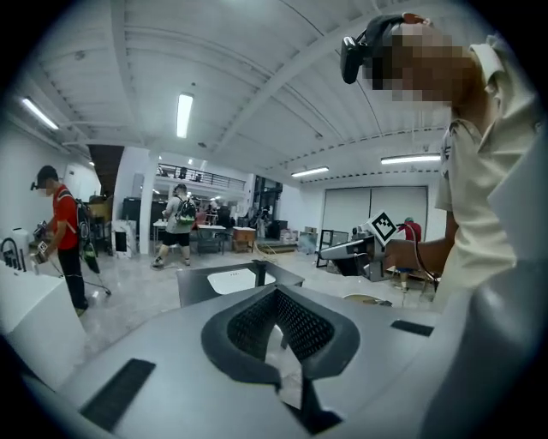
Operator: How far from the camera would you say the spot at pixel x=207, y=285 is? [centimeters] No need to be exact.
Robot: Approximately 68 cm.
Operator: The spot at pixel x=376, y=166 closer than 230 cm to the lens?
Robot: no
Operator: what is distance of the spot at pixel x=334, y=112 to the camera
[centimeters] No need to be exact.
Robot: Approximately 154 cm.
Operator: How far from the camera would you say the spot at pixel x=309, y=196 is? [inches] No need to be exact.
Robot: Around 208 in.
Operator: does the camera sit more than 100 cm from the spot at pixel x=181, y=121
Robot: yes
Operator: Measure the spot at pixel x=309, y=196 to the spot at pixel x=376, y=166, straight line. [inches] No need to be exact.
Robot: It comes to 110 in.
